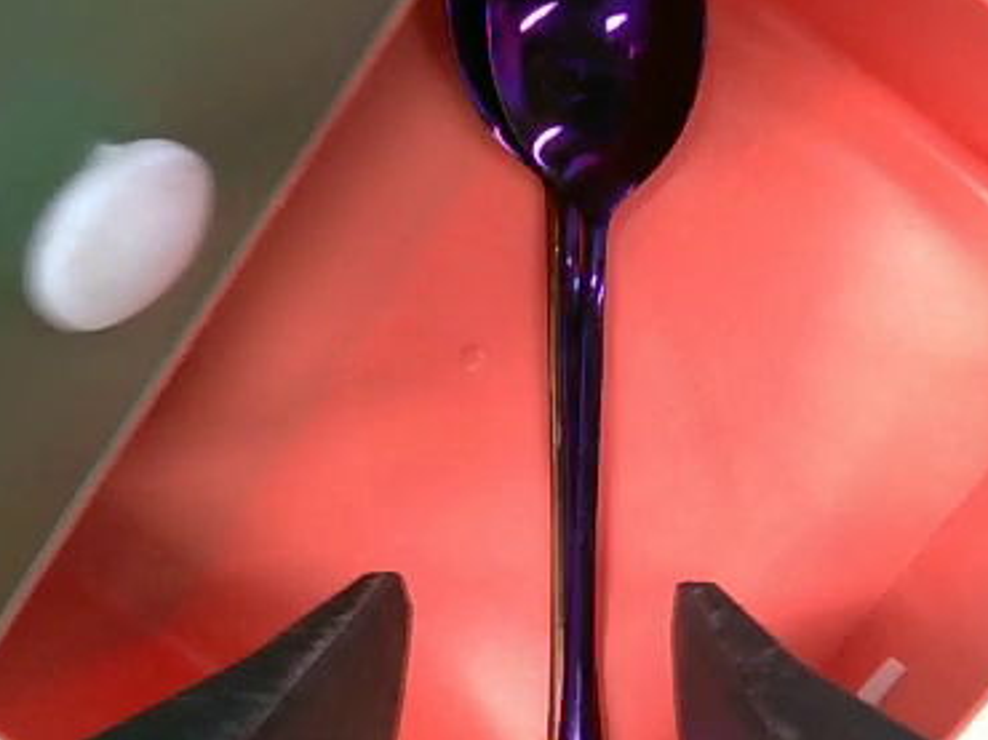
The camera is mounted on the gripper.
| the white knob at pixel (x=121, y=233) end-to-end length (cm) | 2.2 |
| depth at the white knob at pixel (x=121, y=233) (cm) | 10.0 |
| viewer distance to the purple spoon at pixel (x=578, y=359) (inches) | 8.1 |
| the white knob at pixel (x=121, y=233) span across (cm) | 1.5 |
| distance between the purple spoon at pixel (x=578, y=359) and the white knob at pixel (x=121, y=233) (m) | 0.114 |
